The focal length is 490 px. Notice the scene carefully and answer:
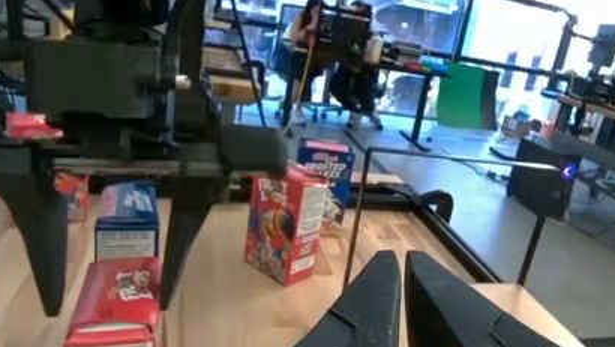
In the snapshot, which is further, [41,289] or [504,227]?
[504,227]

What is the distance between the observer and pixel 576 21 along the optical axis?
449.2cm

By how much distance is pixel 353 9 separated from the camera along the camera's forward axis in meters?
3.975

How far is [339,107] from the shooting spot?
4497 millimetres

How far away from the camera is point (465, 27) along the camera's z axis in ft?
15.422

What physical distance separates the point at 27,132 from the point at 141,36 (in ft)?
1.090

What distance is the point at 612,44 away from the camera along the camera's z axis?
347.3 cm

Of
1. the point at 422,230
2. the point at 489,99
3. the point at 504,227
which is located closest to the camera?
the point at 422,230

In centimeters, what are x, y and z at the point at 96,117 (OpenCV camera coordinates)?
(-10.6, -2.8, 26.3)

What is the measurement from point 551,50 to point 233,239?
5050 mm

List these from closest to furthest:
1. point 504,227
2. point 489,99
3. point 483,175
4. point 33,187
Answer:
point 33,187, point 504,227, point 483,175, point 489,99

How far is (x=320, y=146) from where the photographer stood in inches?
24.71

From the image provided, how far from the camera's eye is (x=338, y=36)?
155.59 inches

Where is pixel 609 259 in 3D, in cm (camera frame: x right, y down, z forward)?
(191.0, 53.8, 284.7)

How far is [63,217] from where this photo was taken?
11.53 inches

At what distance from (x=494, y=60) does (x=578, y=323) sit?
335.3 cm

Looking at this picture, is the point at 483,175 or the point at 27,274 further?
the point at 483,175

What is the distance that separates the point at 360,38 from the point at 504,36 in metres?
1.749

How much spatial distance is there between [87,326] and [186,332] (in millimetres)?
204

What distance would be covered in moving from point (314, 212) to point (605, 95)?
12.132 feet

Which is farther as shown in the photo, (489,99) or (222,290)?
(489,99)

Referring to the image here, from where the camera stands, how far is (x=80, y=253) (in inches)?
21.49

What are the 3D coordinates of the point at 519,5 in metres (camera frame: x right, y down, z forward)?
(2.098, -1.664, 4.648)
